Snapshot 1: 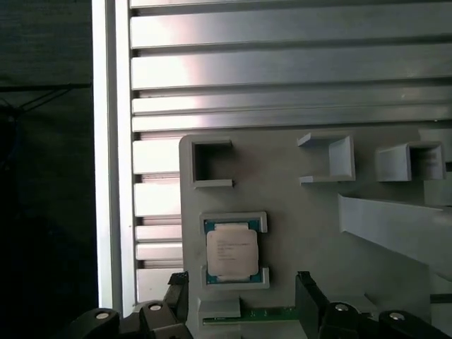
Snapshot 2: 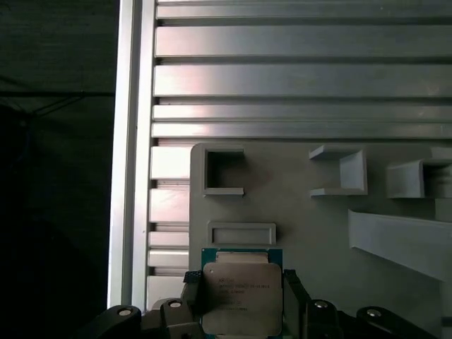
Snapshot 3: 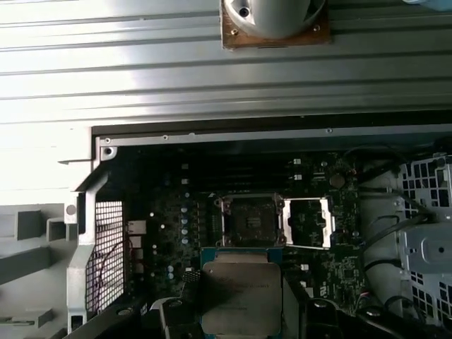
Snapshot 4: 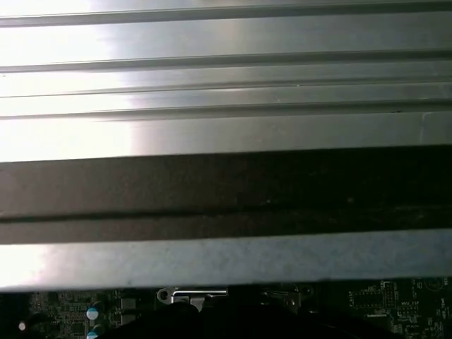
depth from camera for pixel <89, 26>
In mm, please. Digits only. 220
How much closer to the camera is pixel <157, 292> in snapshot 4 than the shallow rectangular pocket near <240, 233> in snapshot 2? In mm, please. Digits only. 53
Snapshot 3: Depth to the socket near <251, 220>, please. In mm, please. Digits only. 375
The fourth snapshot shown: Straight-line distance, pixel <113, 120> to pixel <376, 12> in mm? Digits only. 224
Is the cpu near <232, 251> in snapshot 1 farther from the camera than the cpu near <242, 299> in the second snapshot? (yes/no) yes
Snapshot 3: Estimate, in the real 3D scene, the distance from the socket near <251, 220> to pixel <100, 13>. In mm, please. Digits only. 393
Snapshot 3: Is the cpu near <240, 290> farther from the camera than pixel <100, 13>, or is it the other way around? pixel <100, 13>
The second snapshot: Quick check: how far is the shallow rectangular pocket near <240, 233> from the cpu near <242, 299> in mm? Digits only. 91
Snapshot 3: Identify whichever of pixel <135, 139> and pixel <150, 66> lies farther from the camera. pixel <150, 66>
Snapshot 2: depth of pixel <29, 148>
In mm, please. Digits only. 1141
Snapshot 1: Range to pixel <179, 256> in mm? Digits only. 259
